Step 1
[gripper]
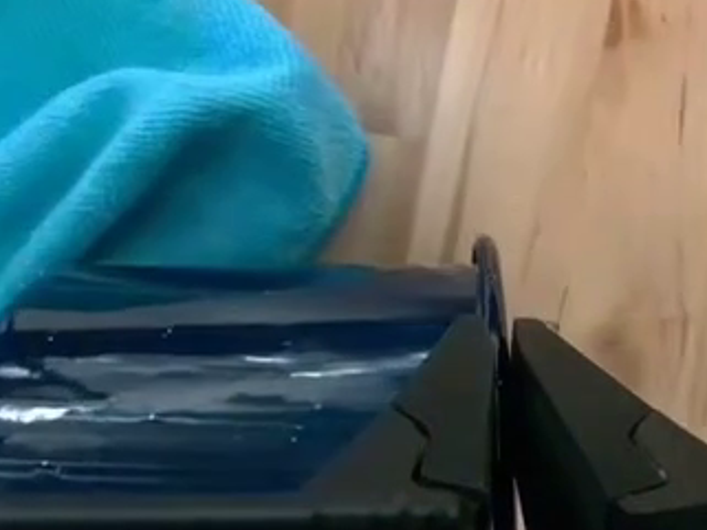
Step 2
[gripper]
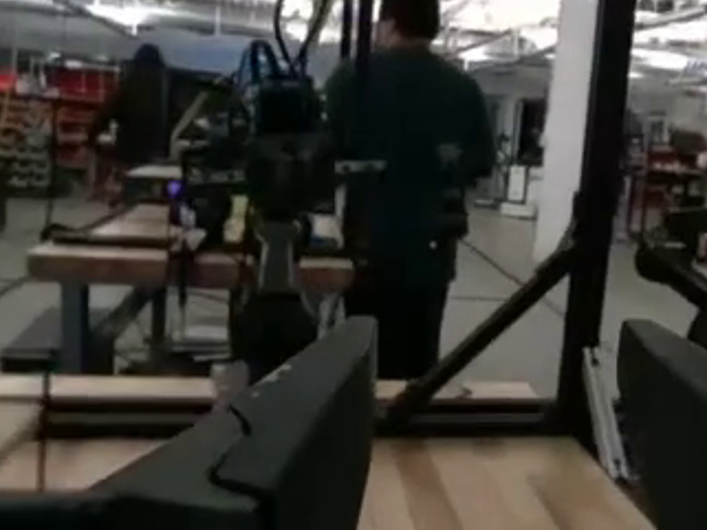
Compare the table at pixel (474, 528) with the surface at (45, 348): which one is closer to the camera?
the table at pixel (474, 528)
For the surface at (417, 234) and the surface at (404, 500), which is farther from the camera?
the surface at (417, 234)
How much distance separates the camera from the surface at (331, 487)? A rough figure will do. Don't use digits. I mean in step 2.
eight centimetres
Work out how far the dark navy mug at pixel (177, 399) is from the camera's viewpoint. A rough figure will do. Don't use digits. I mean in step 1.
twelve centimetres
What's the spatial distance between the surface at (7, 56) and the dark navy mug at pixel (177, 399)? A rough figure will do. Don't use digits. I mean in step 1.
ten centimetres
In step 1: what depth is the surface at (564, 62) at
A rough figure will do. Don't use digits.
twenty centimetres
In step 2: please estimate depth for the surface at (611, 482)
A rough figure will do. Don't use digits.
seventy-four centimetres
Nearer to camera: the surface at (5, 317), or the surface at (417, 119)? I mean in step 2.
the surface at (417, 119)
